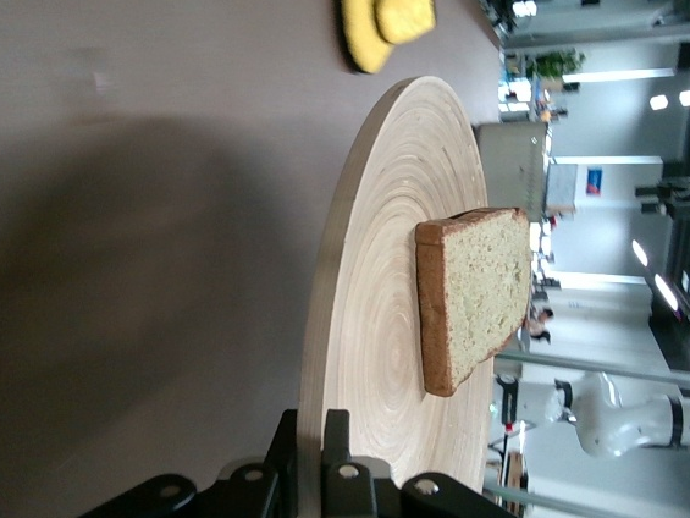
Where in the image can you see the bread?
(475, 290)

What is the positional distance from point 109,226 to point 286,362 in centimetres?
19.6

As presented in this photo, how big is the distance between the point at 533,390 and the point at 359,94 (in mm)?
1020

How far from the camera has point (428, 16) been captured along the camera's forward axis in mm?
591

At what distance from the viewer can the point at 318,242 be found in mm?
410

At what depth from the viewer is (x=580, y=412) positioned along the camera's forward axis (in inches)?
46.18

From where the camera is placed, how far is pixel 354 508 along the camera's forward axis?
9.9cm

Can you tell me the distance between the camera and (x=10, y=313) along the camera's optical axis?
173mm

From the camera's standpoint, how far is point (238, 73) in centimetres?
29.1

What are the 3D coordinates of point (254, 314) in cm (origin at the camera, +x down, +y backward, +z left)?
(3.8, -32.5, 6.2)

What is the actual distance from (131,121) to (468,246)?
0.21 metres

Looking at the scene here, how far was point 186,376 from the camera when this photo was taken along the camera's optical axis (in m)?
0.27

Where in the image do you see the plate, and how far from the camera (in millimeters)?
[379,277], 257 millimeters

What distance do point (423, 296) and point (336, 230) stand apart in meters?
0.15

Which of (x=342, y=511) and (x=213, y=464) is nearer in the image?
(x=342, y=511)

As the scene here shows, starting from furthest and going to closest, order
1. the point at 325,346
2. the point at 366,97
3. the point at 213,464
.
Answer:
the point at 366,97
the point at 213,464
the point at 325,346

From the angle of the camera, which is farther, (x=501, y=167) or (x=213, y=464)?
(x=501, y=167)

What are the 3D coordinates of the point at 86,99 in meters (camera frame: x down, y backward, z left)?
(-0.067, -0.196, 0.108)

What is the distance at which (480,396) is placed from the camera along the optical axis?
37.4 cm
